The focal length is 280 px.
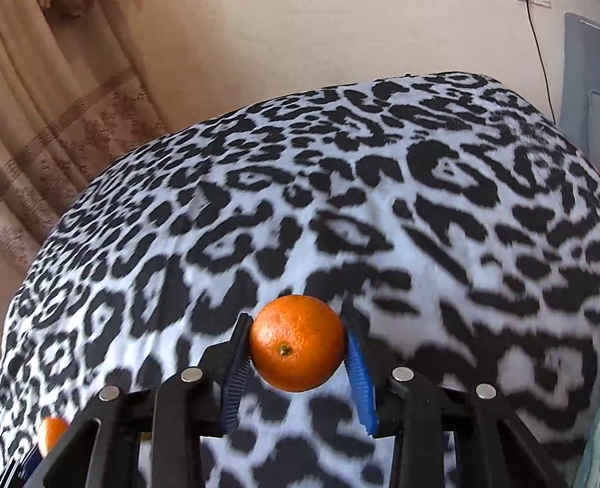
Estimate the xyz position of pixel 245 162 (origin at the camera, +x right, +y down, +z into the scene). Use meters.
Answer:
(-0.057, -0.085, 0.284)

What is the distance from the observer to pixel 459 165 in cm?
20.0

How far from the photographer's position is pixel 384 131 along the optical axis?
0.254 metres

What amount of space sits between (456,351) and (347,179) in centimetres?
15.2

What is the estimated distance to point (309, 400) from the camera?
5.23 inches

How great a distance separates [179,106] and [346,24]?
0.737 metres

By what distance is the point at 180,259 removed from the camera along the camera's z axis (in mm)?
216

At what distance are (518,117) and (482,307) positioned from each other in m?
0.240

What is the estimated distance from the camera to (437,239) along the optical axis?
168 mm

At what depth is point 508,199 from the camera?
0.550 ft

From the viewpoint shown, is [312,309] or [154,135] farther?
[154,135]

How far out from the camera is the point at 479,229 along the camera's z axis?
162mm

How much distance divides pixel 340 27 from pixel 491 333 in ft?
3.177

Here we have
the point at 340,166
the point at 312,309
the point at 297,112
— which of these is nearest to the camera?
the point at 312,309

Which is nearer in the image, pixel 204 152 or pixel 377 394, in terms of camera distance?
pixel 377 394

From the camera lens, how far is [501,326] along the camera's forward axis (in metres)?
0.123

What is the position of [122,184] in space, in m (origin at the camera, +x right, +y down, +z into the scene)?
(-0.267, -0.091, 0.358)

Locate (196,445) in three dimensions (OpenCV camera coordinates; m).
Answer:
(-0.025, 0.049, 0.052)

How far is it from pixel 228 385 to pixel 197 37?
3.665 ft

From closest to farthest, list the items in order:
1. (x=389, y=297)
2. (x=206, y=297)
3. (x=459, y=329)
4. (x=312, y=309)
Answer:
(x=312, y=309) → (x=459, y=329) → (x=389, y=297) → (x=206, y=297)

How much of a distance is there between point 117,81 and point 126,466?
1256 mm

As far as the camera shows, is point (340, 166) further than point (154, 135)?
No

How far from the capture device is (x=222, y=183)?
269mm
